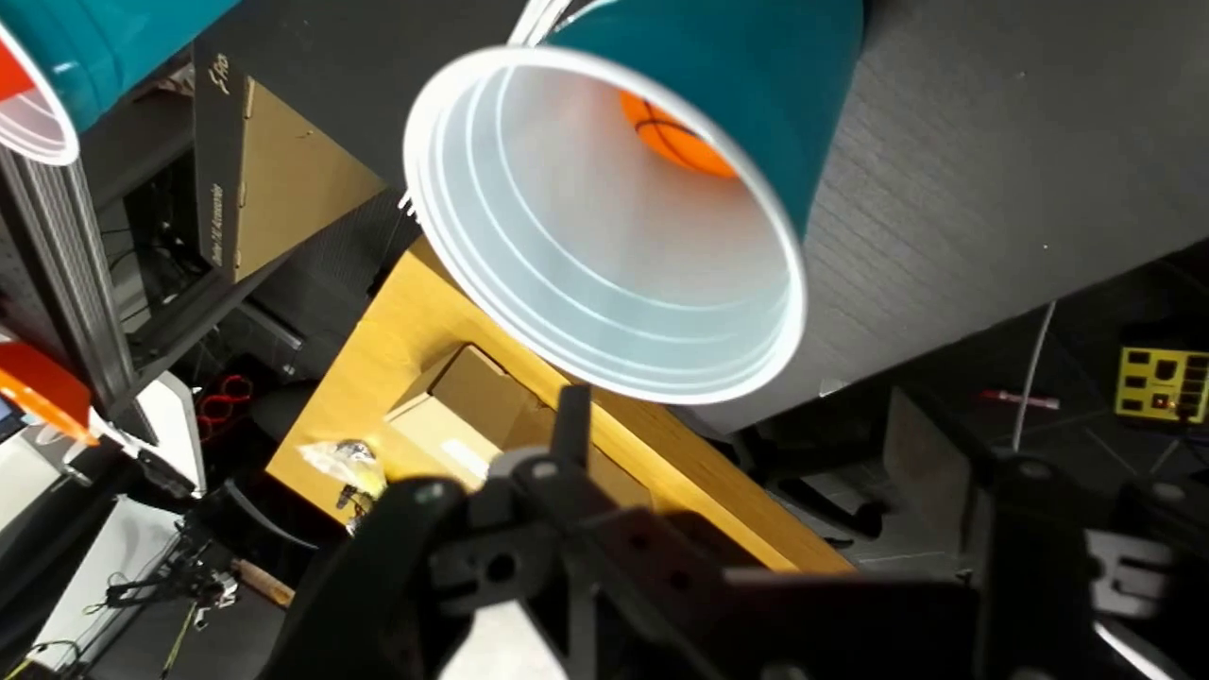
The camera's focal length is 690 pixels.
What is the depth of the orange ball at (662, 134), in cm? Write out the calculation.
Physical span ≈ 3.9 cm
Edge pixels: (620, 104), (724, 178)
Span in the image = √((724 - 620)² + (178 - 104)²) = 128 px
Distance = focal length × physical span / span in the image = 690 × 3.9 / 128 = 21.0 cm
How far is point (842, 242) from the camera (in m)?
0.276
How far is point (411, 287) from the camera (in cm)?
39.6
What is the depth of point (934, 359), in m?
1.341
